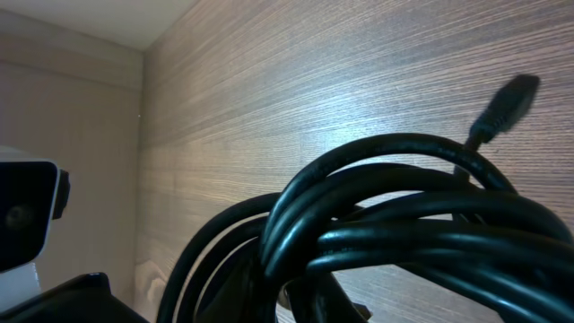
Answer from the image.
Prompt: Is it more than 1m from the camera to the spot at (24, 39)?
(a) Yes
(b) No
Response: (b)

Prompt: Is it more than 0.3m from the camera to the spot at (538, 21)?
(a) Yes
(b) No
Response: (b)

Prompt: Is it more than 0.4m from the camera to the spot at (150, 65)?
(a) No
(b) Yes
Response: (b)

Prompt: Is it more than 0.2m from the camera to the spot at (320, 124)?
(a) No
(b) Yes
Response: (b)

